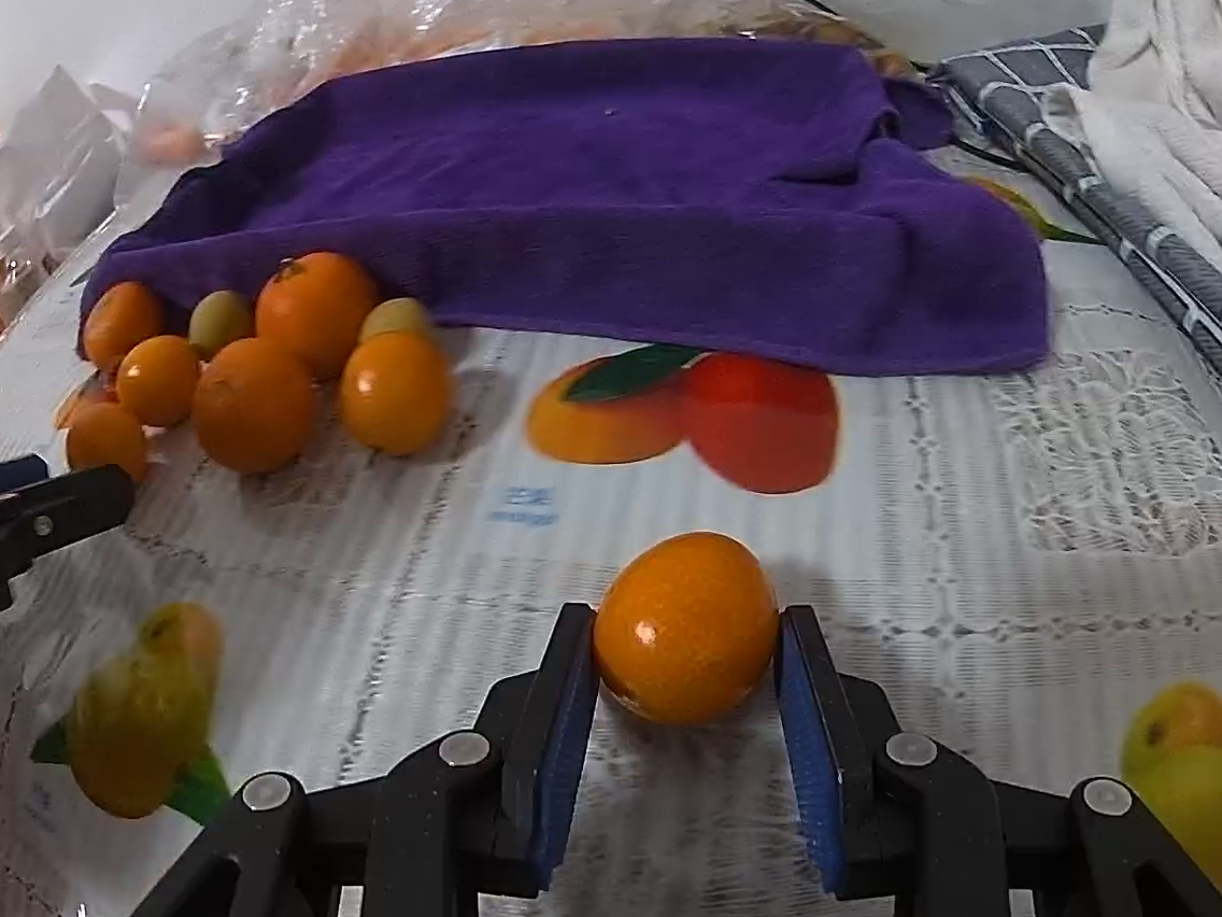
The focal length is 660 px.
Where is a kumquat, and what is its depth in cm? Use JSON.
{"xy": [687, 629], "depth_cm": 10.1}
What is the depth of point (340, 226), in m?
0.187
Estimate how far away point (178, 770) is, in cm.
10.6
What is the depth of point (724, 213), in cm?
17.2
